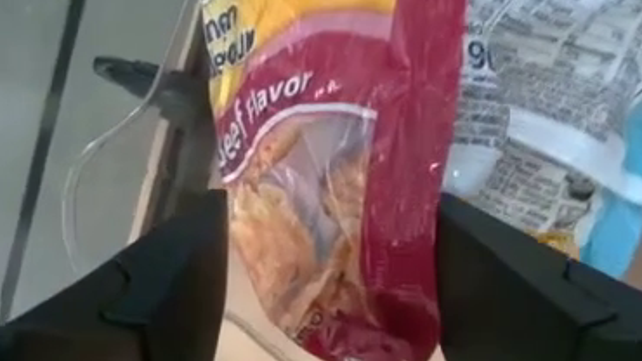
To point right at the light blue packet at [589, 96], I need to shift 7.4cm to the right and 0.9cm up.
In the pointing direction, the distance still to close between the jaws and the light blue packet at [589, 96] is 4.8cm.
